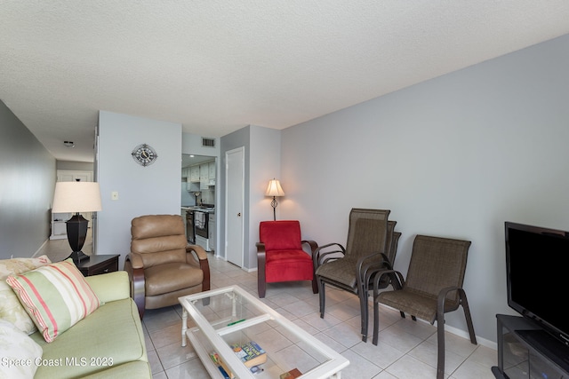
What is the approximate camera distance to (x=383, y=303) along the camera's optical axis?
6.84 ft

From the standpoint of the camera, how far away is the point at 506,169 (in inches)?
80.0

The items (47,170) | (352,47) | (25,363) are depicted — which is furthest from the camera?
(47,170)

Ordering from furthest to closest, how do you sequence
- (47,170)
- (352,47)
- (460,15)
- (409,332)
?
(47,170) > (409,332) > (352,47) > (460,15)

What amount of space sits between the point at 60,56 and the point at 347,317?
139 inches

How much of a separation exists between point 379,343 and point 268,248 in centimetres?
182

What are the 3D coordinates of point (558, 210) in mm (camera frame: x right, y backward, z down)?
(1963, -1791, 153)

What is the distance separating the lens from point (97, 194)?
2.62 meters

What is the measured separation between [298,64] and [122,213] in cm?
312

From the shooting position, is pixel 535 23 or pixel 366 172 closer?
pixel 535 23

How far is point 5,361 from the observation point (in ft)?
3.07

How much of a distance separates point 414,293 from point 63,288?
2614 mm

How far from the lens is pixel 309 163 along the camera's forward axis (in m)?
3.88

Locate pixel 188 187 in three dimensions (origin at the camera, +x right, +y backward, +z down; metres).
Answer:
(-2.82, -7.38, -0.05)

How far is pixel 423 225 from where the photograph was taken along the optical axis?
254 cm

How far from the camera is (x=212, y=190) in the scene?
20.9ft

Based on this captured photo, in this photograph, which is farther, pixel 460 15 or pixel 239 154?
pixel 239 154

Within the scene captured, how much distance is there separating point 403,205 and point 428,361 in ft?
4.63

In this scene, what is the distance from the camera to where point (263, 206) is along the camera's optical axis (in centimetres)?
426

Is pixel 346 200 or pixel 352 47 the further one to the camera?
pixel 346 200

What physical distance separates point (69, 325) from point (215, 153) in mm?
3845

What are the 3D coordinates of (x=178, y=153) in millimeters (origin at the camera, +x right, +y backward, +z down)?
(-1698, -3998, -583)

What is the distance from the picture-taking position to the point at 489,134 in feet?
6.98
